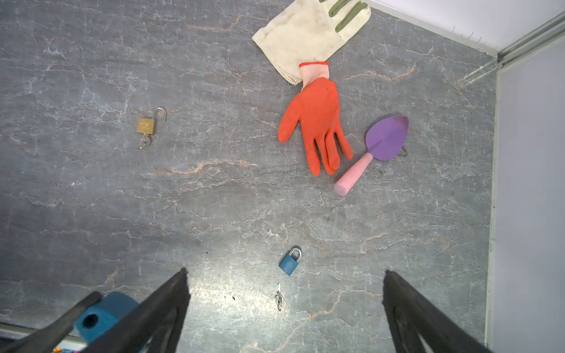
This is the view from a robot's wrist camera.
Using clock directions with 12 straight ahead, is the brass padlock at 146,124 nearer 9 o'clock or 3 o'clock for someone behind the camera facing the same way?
9 o'clock.
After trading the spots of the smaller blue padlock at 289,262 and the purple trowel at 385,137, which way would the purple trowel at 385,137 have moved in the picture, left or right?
Left.
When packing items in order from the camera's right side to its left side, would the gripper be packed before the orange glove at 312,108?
No.
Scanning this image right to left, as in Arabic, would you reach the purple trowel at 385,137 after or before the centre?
Before.
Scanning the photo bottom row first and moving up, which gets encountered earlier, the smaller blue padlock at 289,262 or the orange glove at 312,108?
The smaller blue padlock.
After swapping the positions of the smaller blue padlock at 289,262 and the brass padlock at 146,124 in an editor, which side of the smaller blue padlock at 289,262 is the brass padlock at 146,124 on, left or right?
Right.
